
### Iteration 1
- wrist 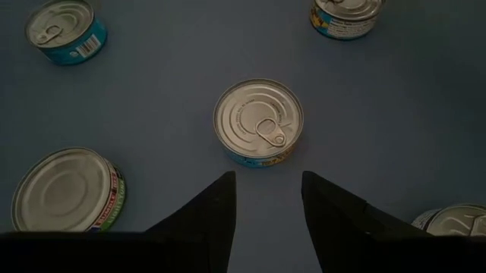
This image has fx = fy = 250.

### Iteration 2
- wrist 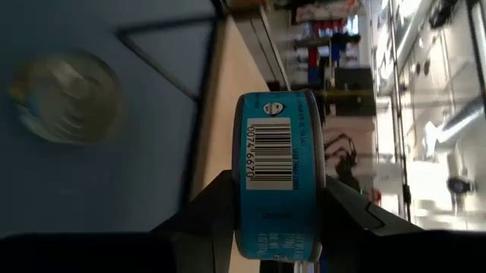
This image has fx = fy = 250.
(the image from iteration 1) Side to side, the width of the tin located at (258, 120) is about 0.083 metres.
